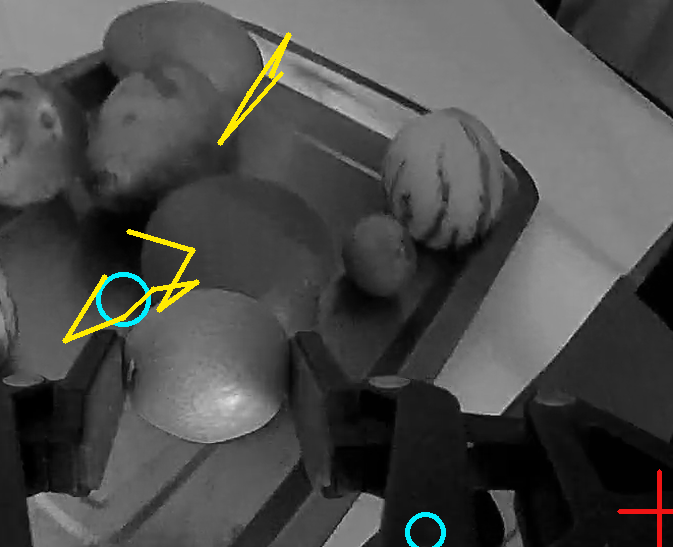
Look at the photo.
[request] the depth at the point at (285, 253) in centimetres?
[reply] Approximately 23.1 centimetres
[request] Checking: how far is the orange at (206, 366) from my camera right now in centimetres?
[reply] Approximately 13.6 centimetres
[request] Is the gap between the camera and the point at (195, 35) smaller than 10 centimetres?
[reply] No
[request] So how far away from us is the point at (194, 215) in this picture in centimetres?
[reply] Approximately 23.6 centimetres
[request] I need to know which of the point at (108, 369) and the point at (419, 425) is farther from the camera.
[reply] The point at (108, 369)
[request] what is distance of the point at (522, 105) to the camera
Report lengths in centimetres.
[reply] Approximately 45.7 centimetres
